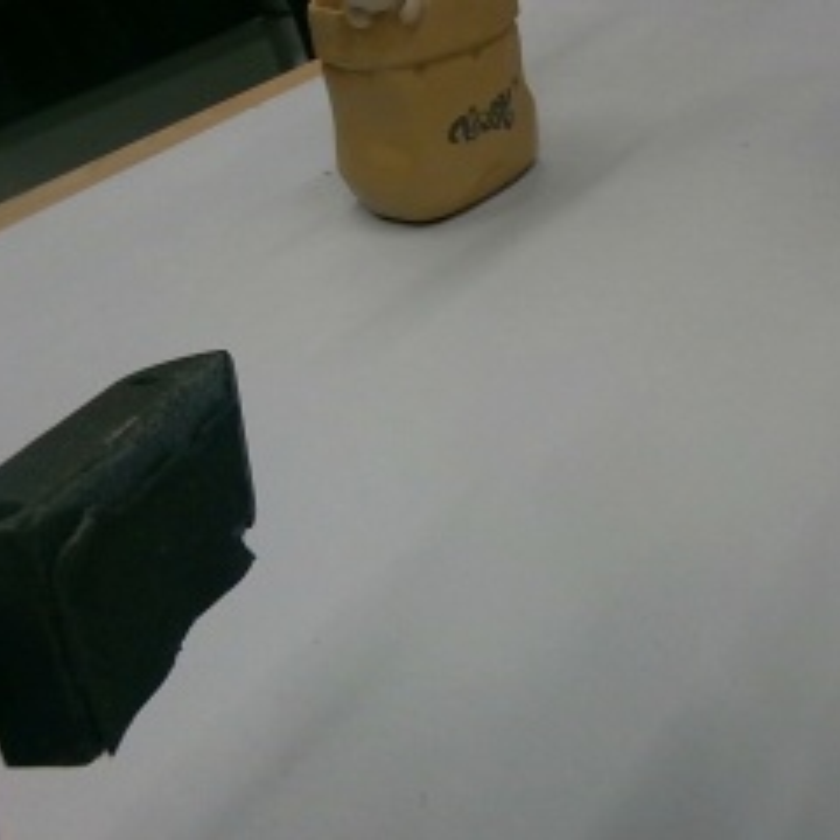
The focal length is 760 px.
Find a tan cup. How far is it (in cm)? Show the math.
Location: (428, 89)
Edges: (334, 117), (527, 84)
Apparent size = √((527 - 334)² + (117 - 84)²) = 196 px
Actual size ≈ 7.6 cm
Distance from the camera = focal length × actual size / apparent size = 760 × 7.6 / 196 = 29.5 cm
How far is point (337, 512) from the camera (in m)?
0.196
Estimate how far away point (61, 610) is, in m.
0.064
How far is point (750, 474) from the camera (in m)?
0.185
